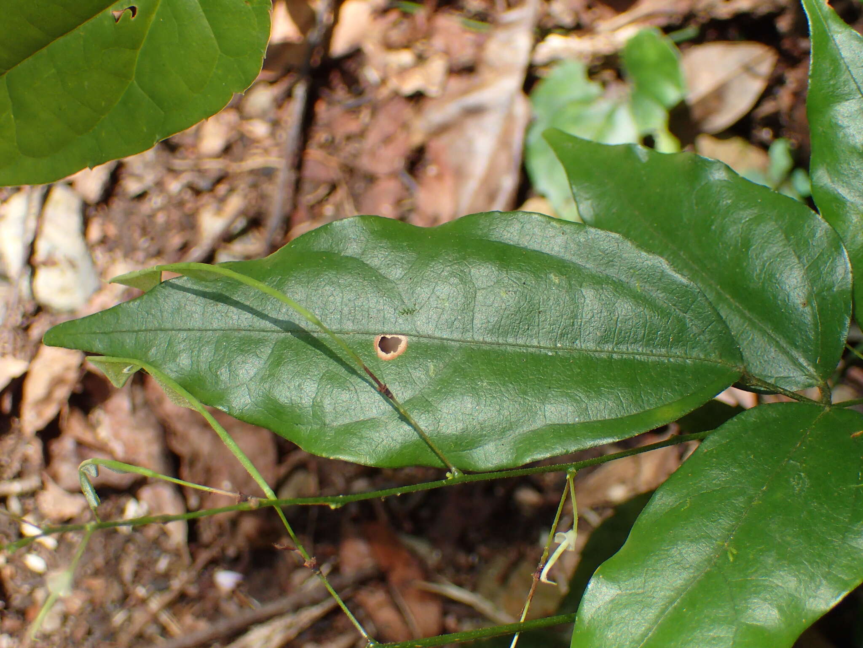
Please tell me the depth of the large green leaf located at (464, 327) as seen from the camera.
0.124 meters.

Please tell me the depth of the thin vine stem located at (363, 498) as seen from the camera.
0.120 meters.

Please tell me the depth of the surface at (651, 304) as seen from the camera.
0.126 meters.

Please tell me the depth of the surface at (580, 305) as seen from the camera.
0.125 meters.

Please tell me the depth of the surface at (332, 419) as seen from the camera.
0.121 meters.

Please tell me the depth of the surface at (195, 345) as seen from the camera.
0.121 meters.

